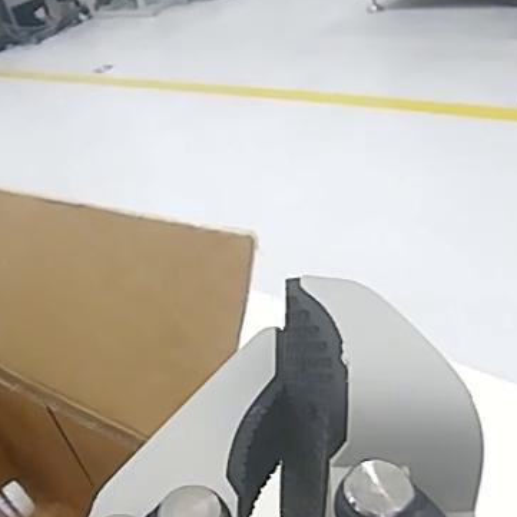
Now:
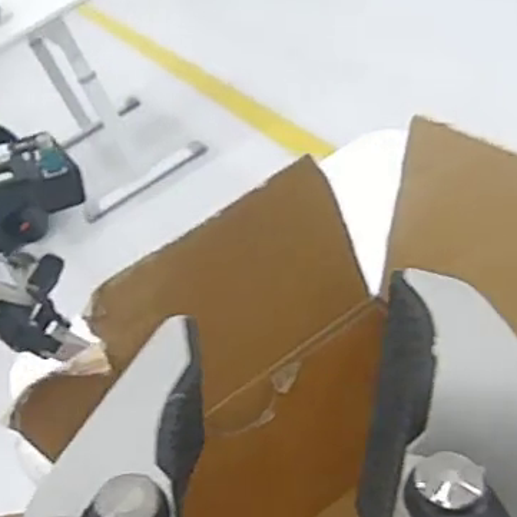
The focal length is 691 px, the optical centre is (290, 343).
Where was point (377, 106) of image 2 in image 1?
hidden
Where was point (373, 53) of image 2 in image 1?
[109, 197]
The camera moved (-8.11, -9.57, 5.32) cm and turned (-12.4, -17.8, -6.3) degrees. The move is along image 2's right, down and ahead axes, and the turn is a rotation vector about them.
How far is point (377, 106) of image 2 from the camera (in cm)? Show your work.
Same point in image 1: hidden, so can't triangulate
Estimated depth ≈ 212.8 cm
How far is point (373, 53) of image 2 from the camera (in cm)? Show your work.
Same point in image 1: (109, 197)
Lens distortion: too large to triangulate
Estimated depth ≈ 238.0 cm
